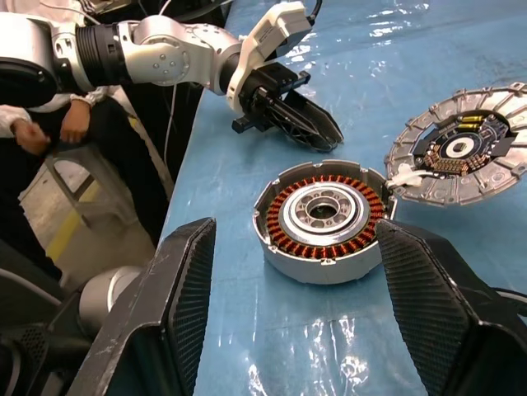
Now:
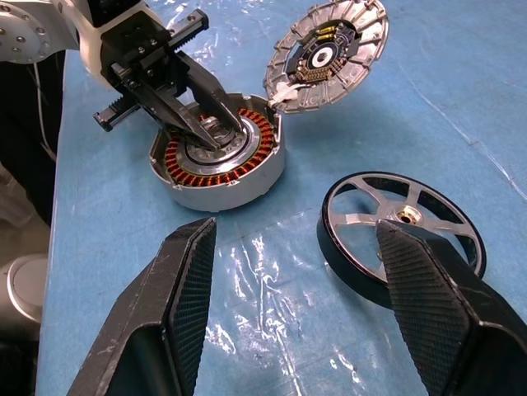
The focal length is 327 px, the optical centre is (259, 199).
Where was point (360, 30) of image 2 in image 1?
[515, 129]
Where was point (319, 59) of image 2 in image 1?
[455, 149]
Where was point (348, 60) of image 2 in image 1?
[493, 160]
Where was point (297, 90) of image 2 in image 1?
[422, 177]
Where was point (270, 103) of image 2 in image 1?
[388, 183]
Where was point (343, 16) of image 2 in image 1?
[497, 109]
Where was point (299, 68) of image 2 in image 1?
[429, 153]
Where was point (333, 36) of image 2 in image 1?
[478, 127]
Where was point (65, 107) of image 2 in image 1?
[190, 142]
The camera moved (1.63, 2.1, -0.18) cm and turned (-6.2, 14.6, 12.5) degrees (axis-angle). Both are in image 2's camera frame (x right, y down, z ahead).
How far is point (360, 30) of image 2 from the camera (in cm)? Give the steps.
Same point in image 1: (515, 129)
Lens distortion: small
With the camera's turn undone = (515, 129) rotated by (6.2, -14.6, -12.5) degrees = (386, 63)
Disparity in y = 63 - 30 = 33 px
Pixels from centre = 63 - 199 = -136 px
Depth = (focal length × move down - pixels from centre × move ahead) / disparity = (327 × 2.1 - (-136) × (-0.18)) / 33 = (686.7 - 24.48) / 33 = 662.22 / 33 = 20.1 cm
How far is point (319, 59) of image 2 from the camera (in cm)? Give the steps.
Same point in image 1: (455, 149)
Lens distortion: small
With the camera's turn undone = (455, 149) rotated by (6.2, -14.6, -12.5) degrees = (342, 89)
Disparity in y = 89 - 59 = 30 px
Pixels from centre = 89 - 199 = -110 px
Depth = (focal length × move down - pixels from centre × move ahead) / disparity = (327 × 2.1 - (-110) × (-0.18)) / 30 = (686.7 - 19.8) / 30 = 666.9 / 30 = 22.2 cm
